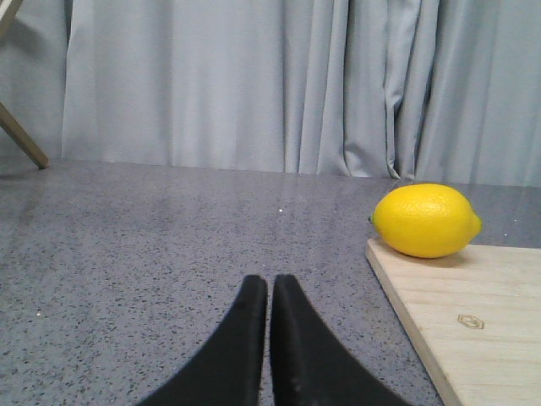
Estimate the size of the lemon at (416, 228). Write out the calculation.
Real size: about 7.1 cm
Endpoints: (396, 249), (455, 190)
Apparent size = sqrt((455 - 396)^2 + (249 - 190)^2) = 83 px
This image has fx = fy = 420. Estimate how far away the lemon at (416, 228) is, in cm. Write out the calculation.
Distance from the camera = focal length * real size / apparent size = 420 * 7.1 / 83 = 35.9 cm
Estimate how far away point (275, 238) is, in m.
0.441
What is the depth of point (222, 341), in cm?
8.0
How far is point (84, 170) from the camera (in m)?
0.636
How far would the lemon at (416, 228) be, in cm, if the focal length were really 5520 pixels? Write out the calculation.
Distance from the camera = focal length * real size / apparent size = 5520 * 7.1 / 83 = 472.2 cm
